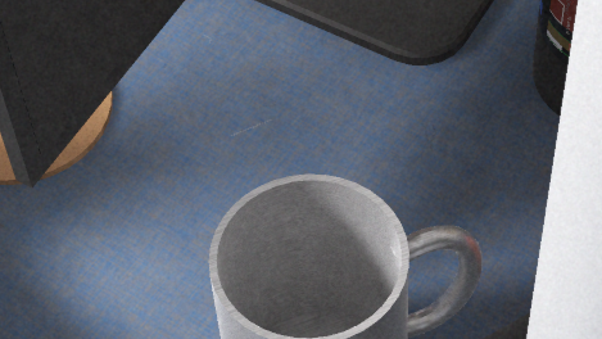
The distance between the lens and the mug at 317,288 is 709 millimetres.
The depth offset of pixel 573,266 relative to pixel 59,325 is -289 millimetres.
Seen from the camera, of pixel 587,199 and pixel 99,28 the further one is pixel 99,28.
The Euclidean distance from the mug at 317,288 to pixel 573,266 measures 274 millimetres.
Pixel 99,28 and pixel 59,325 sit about 159 millimetres from each other.
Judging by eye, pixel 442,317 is 692 millimetres from the camera.
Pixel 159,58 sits 819 millimetres from the camera.
